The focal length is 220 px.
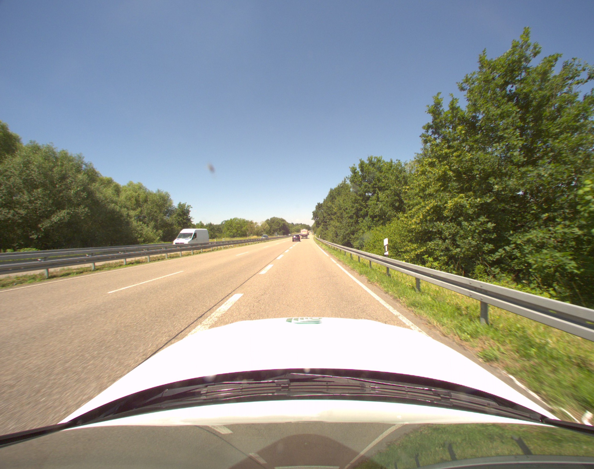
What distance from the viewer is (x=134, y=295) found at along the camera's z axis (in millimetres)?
5912

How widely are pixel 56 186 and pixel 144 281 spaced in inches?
1122

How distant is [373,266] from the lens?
9.72 m

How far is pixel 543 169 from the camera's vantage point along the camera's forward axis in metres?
5.77

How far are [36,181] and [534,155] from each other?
3932 cm

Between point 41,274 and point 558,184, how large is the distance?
62.4ft

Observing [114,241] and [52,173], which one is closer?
[52,173]

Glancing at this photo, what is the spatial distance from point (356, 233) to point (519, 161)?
1529 cm

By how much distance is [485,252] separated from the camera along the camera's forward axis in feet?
24.2

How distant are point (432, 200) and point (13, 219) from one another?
1431 inches

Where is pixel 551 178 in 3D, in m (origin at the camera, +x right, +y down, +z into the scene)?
(6.58, -1.42, 5.83)

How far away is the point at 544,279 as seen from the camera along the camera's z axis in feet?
20.3

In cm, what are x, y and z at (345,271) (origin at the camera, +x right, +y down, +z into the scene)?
(184, 158, 933)

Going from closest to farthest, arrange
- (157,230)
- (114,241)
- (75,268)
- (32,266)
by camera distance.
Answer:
1. (32,266)
2. (75,268)
3. (114,241)
4. (157,230)

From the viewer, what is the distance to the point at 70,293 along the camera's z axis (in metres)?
6.40

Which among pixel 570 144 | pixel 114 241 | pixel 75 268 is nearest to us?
pixel 570 144

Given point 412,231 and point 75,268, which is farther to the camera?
point 75,268

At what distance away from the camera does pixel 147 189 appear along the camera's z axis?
48813 millimetres

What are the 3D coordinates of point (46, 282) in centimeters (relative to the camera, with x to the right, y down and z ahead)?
(-921, 178, 805)

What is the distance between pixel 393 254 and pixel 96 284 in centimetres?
1240

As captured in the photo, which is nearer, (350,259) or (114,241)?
(350,259)

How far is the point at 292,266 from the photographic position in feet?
36.3

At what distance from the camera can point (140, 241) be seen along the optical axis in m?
40.0
